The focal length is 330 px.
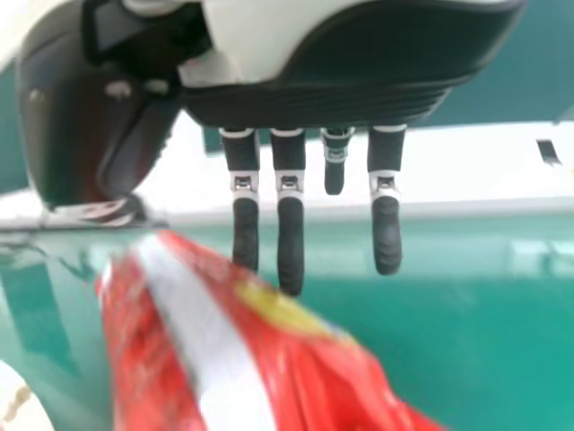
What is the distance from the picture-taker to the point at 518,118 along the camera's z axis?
38.7 cm
